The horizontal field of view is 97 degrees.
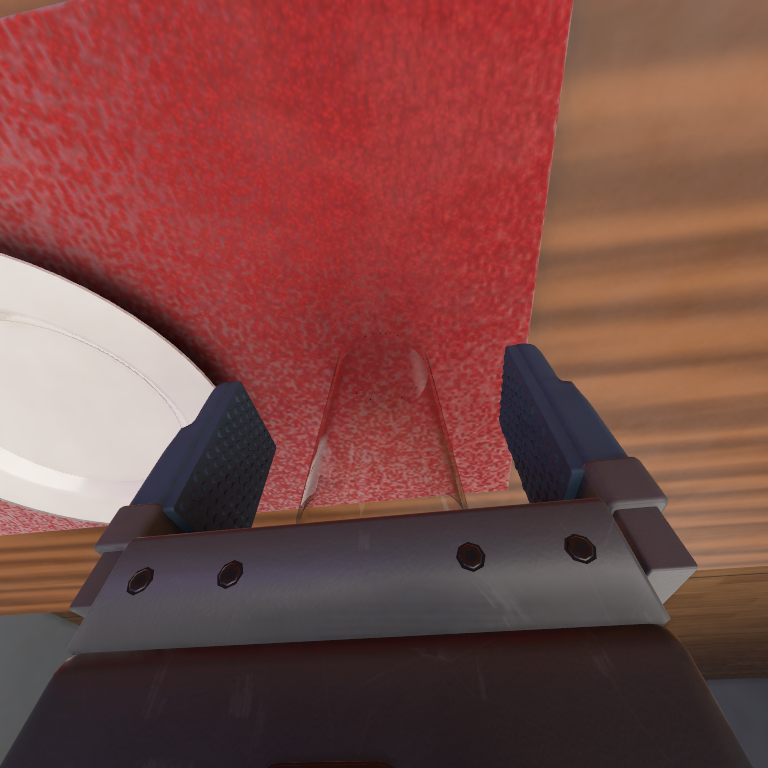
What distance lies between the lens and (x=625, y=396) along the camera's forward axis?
0.25 m

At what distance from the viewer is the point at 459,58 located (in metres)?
0.13

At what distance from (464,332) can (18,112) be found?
229 millimetres

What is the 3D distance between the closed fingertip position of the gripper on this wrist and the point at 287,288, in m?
0.10

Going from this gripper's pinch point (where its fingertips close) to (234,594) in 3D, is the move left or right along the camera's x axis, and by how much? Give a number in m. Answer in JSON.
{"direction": "left", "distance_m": 0.023}

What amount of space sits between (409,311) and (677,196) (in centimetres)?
14.5

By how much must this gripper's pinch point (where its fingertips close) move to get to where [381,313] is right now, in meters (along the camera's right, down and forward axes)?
(0.001, -0.049, 0.069)

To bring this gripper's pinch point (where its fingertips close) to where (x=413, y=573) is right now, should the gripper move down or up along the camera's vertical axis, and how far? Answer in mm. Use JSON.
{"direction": "down", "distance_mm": 25}

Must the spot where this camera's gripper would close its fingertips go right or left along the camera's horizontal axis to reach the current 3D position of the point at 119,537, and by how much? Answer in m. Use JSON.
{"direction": "left", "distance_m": 0.058}

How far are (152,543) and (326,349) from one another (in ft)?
0.52

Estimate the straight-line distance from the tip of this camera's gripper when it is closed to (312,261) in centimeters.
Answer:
9.5

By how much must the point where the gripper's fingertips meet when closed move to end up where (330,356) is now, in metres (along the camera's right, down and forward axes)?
(-0.032, -0.025, 0.088)

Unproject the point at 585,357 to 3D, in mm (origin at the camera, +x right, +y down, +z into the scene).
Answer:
(138, -18, 230)

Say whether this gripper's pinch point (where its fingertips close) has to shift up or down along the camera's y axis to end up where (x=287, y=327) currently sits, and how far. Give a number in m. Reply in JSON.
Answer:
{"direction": "up", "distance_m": 0.042}

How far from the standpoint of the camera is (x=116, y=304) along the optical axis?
19.6 cm

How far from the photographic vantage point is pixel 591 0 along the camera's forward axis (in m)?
0.13

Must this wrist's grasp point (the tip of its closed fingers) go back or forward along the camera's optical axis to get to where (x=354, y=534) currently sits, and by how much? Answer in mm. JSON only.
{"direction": "back", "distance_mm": 68}

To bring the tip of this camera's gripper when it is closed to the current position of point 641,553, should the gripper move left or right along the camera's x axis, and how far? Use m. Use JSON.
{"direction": "right", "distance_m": 0.049}

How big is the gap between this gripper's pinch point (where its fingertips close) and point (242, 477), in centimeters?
5.4

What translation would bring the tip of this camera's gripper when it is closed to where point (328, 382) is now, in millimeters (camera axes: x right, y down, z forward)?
(-36, -8, 102)
